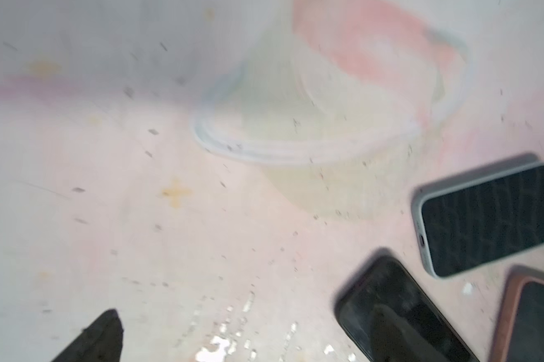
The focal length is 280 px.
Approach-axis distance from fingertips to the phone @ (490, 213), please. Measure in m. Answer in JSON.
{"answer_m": 0.143}
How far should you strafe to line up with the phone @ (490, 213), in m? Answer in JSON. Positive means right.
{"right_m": 0.229}
